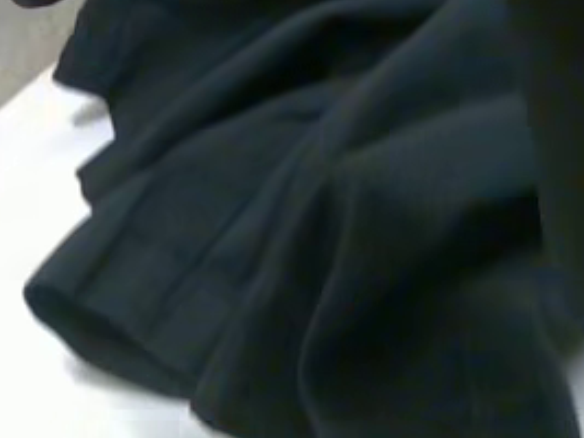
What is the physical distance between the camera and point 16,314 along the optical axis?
16.35 inches

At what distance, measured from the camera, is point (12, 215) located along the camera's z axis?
52.0 centimetres

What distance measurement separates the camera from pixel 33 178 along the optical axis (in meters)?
0.55

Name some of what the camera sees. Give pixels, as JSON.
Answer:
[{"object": "shorts", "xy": [355, 287]}]

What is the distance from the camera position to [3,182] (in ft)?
1.90

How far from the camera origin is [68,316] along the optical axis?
12.66 inches

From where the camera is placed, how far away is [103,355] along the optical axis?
12.91 inches
